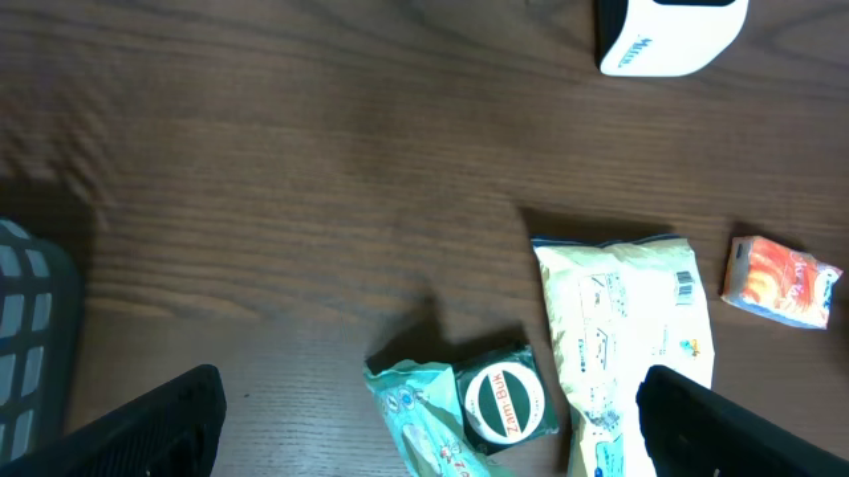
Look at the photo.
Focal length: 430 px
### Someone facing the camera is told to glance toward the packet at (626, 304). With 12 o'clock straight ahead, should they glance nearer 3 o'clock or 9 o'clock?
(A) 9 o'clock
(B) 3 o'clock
(A) 9 o'clock

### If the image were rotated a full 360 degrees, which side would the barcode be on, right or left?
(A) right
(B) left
(A) right

